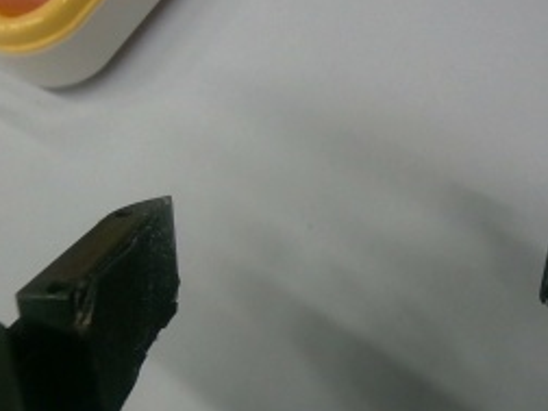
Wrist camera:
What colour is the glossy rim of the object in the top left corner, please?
Yellow

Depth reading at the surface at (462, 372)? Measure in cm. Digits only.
12.8

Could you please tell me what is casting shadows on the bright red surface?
The surface is pale grey-white, not red.

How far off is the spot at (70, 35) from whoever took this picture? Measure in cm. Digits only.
16.2

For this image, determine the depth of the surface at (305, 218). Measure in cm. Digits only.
15.5

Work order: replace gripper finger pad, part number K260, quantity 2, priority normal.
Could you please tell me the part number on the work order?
The part number is K260.

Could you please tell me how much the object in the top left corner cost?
I can't tell its price from the photo.

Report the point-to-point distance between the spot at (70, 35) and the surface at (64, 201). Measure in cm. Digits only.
5.7

